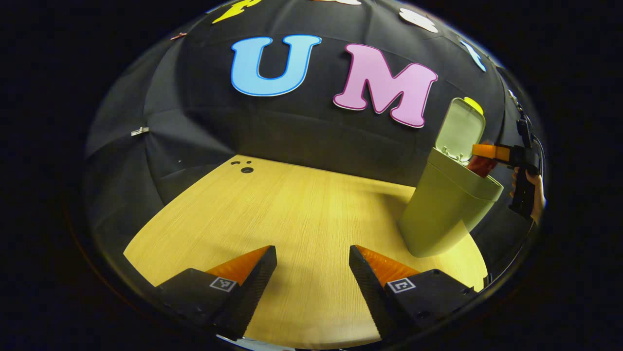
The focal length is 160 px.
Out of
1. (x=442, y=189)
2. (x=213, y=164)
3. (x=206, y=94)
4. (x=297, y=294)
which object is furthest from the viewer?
(x=213, y=164)

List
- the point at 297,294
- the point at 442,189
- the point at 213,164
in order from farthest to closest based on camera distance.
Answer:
the point at 213,164 → the point at 442,189 → the point at 297,294

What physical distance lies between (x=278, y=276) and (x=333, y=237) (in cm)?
18.9

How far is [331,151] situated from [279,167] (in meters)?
0.253

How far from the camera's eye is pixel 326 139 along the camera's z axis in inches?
23.42

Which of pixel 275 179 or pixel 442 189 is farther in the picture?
pixel 275 179

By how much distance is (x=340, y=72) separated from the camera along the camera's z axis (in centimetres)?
40.6

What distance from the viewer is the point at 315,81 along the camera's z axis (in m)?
0.440

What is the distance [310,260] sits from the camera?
1.049 ft

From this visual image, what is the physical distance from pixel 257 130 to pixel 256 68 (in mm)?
302

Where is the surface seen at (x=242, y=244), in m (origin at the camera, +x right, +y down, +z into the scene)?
(-0.166, 0.175, 0.319)

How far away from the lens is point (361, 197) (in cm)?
59.0

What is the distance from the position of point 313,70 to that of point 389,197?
2.117 feet

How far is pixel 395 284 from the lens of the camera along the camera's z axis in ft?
0.214

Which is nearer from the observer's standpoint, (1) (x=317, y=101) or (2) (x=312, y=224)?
(2) (x=312, y=224)

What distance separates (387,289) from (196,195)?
22.60 inches

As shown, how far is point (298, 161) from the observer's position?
688mm

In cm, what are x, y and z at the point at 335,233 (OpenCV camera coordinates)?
(6.6, 16.7, 40.7)

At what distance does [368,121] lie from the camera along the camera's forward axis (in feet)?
1.684

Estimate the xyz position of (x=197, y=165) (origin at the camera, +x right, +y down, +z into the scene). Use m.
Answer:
(-0.583, -0.085, 0.640)

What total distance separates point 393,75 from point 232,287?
26.51 inches

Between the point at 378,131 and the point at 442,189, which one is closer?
the point at 442,189

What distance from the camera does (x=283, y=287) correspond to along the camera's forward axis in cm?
24.4
